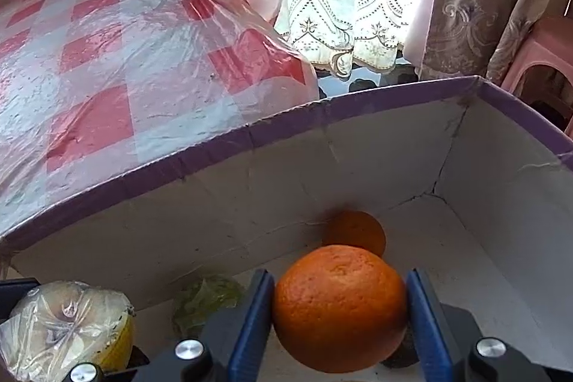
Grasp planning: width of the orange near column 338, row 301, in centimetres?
roughly 4.1 cm
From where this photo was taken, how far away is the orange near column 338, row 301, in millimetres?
roughly 102 mm
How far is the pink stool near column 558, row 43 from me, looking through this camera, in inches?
roughly 31.3 in
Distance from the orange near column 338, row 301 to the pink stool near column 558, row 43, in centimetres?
roughly 98.4 cm
